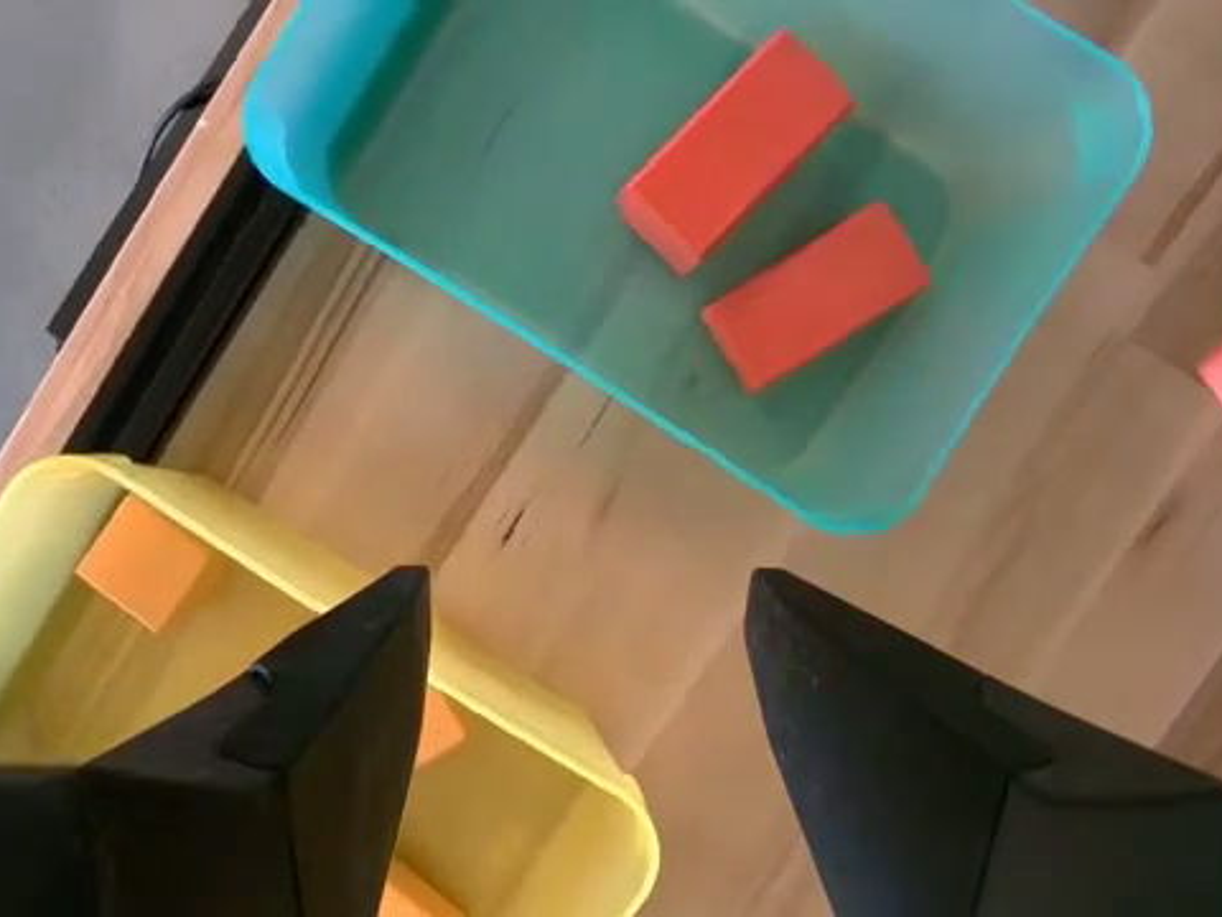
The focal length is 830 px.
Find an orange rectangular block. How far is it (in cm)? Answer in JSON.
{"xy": [146, 564], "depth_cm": 23.4}
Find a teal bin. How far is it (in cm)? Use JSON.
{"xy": [456, 123], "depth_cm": 25.4}
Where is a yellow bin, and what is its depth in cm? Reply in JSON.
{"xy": [39, 676], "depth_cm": 26.5}
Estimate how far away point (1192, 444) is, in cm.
25.4
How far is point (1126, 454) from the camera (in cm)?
25.5
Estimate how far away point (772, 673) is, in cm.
9.9
